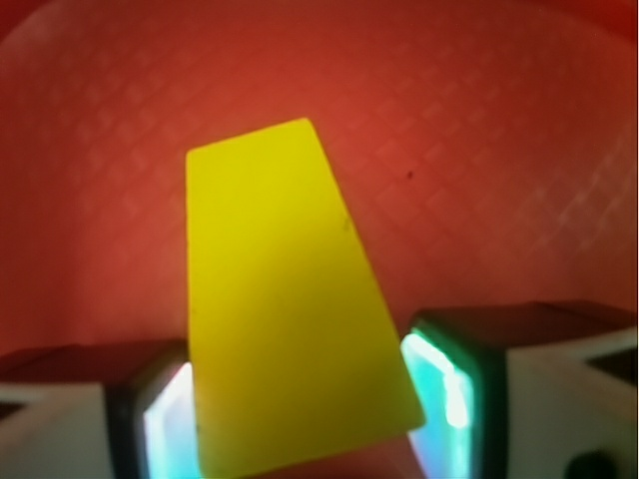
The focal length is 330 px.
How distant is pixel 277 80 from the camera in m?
0.08

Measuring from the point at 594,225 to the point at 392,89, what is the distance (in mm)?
63

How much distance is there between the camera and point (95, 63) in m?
0.08

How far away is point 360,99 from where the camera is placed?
8.3 cm

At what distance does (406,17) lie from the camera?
8.8 centimetres

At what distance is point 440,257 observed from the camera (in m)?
0.08

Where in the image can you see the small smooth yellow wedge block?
(291, 310)

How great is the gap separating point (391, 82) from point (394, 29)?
0.68 inches

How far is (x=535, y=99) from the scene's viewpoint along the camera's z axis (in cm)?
8.5

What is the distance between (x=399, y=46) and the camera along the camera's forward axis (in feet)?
0.28

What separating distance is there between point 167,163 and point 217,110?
0.02m

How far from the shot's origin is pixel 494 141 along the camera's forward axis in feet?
0.27

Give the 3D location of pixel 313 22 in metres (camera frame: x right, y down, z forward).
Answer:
(0.003, -0.060, 0.086)

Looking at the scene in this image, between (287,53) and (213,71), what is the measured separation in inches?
0.78

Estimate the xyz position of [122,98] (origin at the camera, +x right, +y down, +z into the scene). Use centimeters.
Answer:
(-4.6, -3.7, 8.1)
